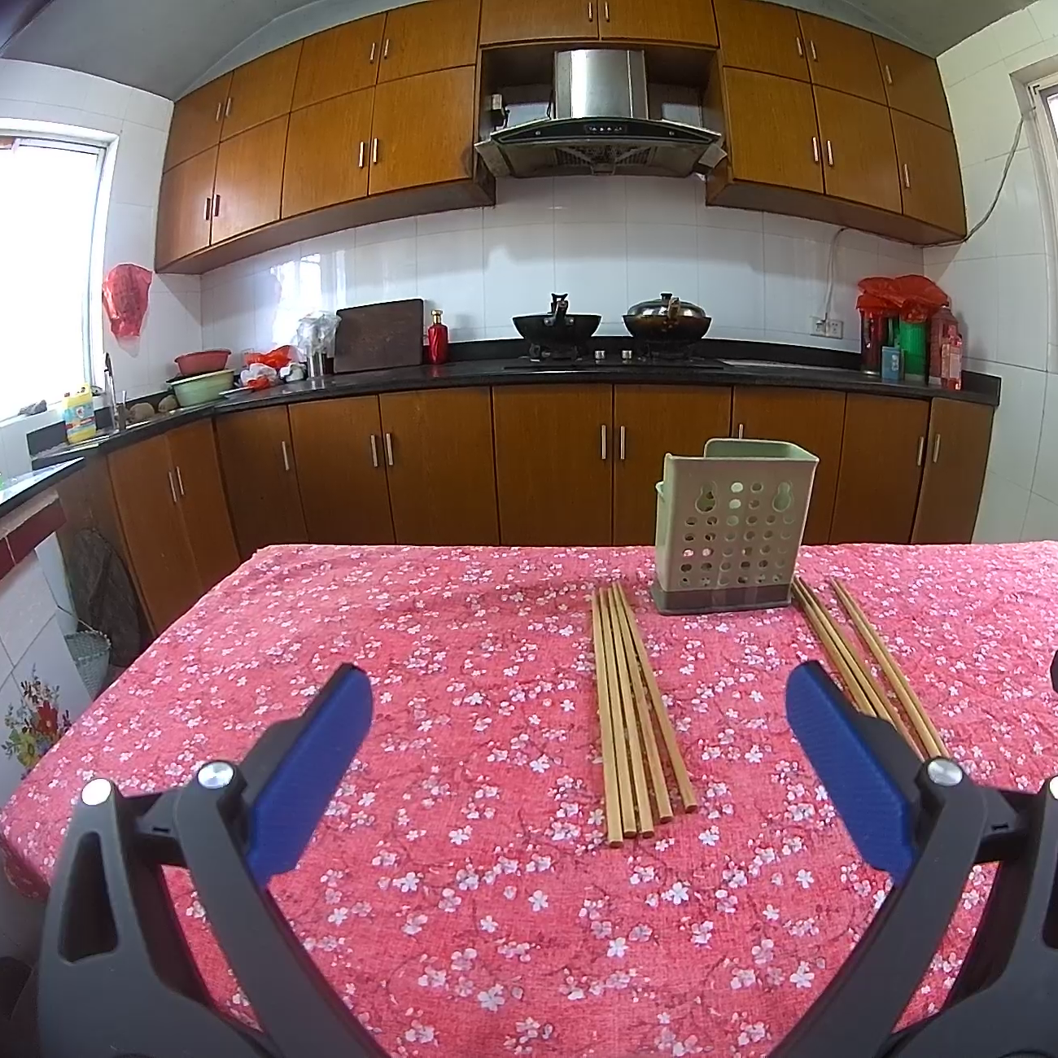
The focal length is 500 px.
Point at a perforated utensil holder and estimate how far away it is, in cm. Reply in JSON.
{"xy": [731, 504], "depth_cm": 39.9}
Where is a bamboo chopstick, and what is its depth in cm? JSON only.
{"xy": [600, 659], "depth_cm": 36.8}
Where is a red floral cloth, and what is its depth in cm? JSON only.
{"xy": [460, 894], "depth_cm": 18.7}
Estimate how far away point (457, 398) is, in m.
1.516
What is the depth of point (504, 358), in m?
1.981
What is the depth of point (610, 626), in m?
0.414
